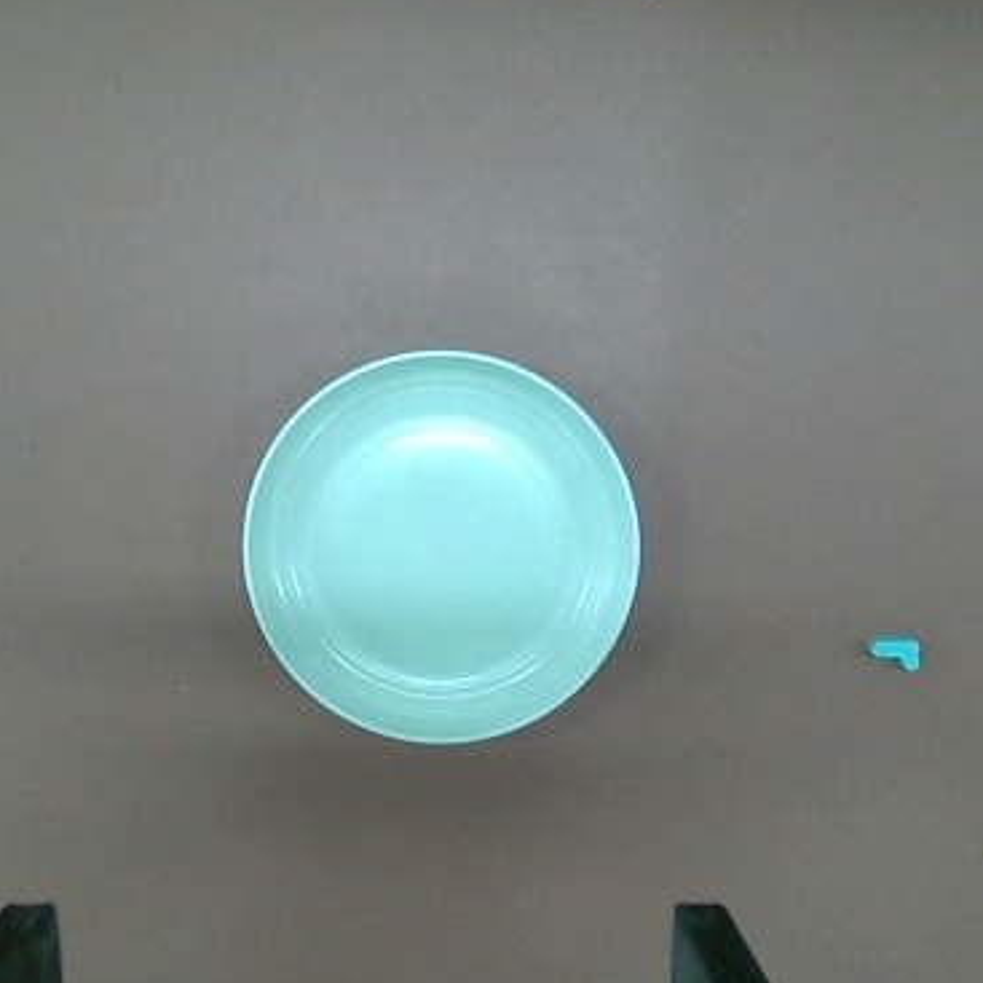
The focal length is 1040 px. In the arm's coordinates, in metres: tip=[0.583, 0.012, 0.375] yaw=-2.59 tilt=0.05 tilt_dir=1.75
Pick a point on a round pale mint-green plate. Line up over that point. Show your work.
Round pale mint-green plate: pixel (440, 542)
Where the gripper would land: (429, 554)
Gap right in the picture ≈ 0.006 m
Gap up in the picture ≈ 0.006 m
Picture right, in the arm's axes = (cos(yaw), sin(yaw)) = (cos(-2.59), sin(-2.59)) = (-0.852, -0.524)
Picture up, in the arm's axes = (-sin(yaw), cos(yaw)) = (0.524, -0.852)
Move = gap right × picture right + gap up × picture up = 0.006 × (-0.852, -0.524) + 0.006 × (0.524, -0.852) = (-0.002, -0.008) m
Goal = tip + move = (0.583, 0.012) + (-0.002, -0.008) = (0.581, 0.004) m
Length of the move = √((-0.002)² + (-0.008)²) = 0.008 m
Lined up already (within 0.02 m)? 0.008 < 0.02, so yes
